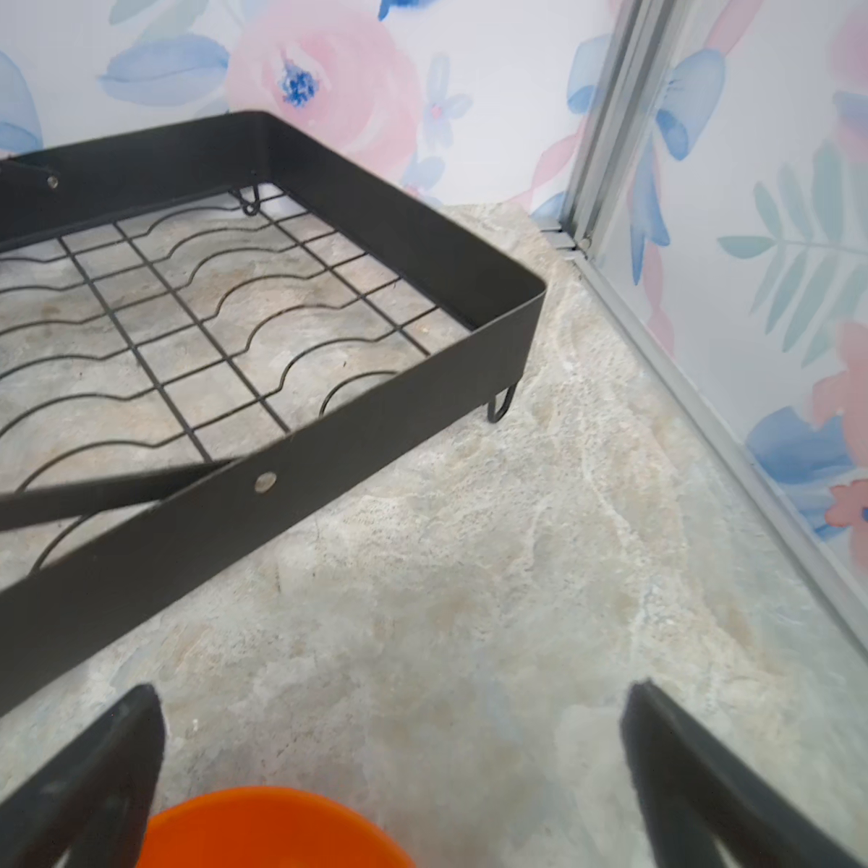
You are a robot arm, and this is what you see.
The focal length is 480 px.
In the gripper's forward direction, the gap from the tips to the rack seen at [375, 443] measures 116 millimetres.
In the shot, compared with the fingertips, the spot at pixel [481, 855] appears lower.
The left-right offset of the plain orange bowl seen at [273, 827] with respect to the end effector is 28 millimetres left.
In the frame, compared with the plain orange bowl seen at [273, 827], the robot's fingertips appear higher.
